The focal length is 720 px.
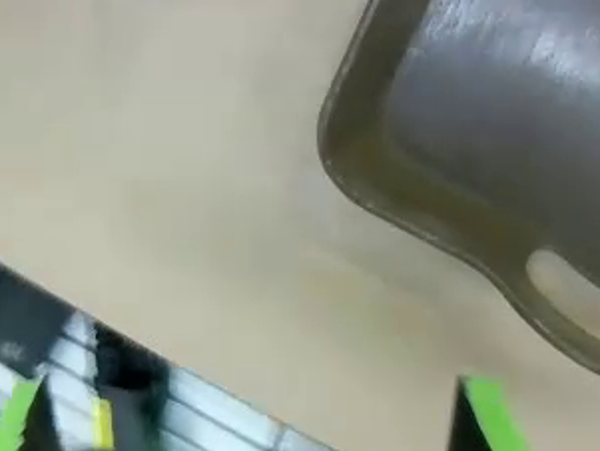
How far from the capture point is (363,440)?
0.338 metres

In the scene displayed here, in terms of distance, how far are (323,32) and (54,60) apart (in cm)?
12.7

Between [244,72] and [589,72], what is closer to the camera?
[589,72]

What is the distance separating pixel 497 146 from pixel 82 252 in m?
0.201

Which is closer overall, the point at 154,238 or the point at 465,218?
the point at 465,218

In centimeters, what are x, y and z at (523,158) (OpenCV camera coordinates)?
(9.1, -2.6, 28.5)

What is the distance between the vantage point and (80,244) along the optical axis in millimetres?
343

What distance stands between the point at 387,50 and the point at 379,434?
0.178 metres

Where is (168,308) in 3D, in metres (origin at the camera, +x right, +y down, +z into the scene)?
(-0.063, 0.040, 0.343)

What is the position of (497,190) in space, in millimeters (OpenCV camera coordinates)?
(81, -14, 291)

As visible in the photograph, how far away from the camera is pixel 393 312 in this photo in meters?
0.318

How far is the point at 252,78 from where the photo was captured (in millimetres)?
302

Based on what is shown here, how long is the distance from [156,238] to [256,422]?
227 millimetres

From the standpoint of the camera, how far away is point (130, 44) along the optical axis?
30.8cm

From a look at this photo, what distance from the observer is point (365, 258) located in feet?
1.030

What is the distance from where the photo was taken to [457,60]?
0.918 ft

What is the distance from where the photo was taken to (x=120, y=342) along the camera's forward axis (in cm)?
49.8

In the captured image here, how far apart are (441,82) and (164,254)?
0.149 metres

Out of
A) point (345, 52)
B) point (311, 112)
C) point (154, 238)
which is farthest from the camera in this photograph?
point (154, 238)

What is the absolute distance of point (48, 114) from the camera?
0.326m

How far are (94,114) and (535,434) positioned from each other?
25.3 centimetres

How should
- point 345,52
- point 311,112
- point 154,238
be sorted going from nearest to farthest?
point 345,52, point 311,112, point 154,238

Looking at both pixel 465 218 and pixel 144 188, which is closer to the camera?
pixel 465 218
